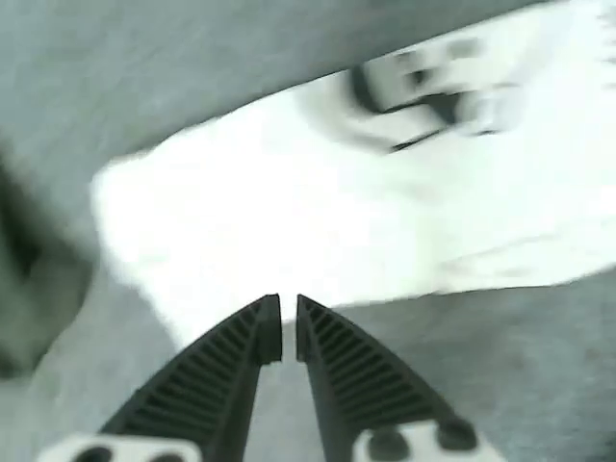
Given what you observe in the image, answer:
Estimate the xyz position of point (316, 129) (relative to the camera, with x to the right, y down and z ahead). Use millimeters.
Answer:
(8, -47, 209)

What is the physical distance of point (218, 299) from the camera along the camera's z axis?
0.728ft

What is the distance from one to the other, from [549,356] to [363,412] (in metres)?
0.218

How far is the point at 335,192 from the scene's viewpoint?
0.219m

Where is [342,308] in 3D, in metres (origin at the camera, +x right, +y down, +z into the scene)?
(0.023, 0.044, 0.236)

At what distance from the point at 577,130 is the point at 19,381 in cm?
31.4

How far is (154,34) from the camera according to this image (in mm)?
195

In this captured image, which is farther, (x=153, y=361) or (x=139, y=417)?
(x=153, y=361)

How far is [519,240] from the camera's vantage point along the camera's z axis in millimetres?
232

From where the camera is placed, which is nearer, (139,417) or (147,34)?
(139,417)

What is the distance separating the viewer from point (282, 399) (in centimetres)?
22.1

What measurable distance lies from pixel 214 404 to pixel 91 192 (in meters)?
0.154

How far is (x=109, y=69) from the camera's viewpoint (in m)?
0.197

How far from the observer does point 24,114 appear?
0.195m

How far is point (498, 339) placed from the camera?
9.90 inches

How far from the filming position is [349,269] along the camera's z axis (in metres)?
0.231

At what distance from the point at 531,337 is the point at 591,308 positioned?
0.036 metres

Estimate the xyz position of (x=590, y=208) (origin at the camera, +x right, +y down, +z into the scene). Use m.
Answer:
(0.150, -0.010, 0.226)

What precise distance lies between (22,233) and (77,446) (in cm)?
16.3

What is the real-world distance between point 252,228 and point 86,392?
4.88 inches

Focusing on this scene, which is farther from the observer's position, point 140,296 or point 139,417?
point 140,296
